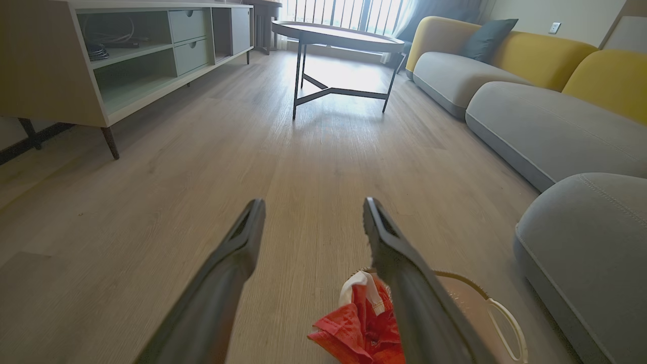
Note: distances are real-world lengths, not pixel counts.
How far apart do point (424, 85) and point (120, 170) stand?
2.353m

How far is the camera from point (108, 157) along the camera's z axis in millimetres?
942

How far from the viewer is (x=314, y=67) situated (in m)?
2.592

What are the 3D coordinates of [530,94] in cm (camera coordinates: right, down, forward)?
(109.9, -41.2, 124.6)

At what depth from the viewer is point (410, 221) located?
84.7cm

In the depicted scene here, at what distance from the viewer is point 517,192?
1.086 m

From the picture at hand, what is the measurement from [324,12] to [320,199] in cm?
331.6

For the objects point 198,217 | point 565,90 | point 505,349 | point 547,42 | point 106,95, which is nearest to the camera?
point 505,349

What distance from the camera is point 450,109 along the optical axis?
6.015 feet

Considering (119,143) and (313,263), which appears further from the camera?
(119,143)

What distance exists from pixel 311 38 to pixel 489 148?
1207 mm

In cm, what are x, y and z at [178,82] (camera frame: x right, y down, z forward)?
(-69.5, -44.7, 120.0)

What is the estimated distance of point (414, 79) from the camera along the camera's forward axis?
101.10 inches

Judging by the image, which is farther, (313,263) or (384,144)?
(384,144)

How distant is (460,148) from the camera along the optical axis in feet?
4.575

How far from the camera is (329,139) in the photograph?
1293 mm

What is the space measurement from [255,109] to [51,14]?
950 millimetres

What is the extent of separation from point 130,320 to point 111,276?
138mm

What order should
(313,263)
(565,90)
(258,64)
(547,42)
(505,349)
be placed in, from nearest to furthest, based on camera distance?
1. (505,349)
2. (313,263)
3. (565,90)
4. (547,42)
5. (258,64)

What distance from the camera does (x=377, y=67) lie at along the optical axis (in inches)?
120.82

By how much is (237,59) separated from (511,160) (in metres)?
2.503

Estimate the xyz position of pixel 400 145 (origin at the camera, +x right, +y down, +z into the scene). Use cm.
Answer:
(43.4, -15.1, 133.4)
